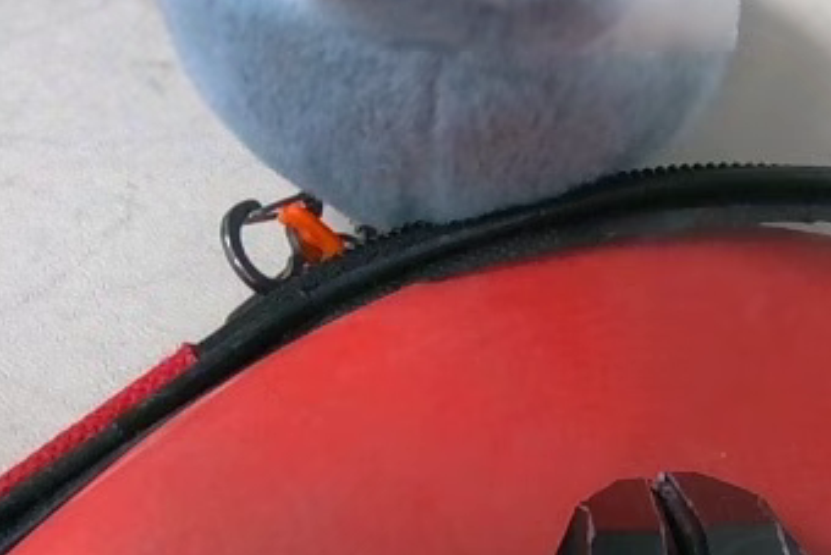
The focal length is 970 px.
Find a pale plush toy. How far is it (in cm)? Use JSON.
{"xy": [428, 37], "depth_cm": 9.9}
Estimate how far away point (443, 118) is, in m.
0.109
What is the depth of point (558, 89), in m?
0.111
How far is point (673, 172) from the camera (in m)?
0.123
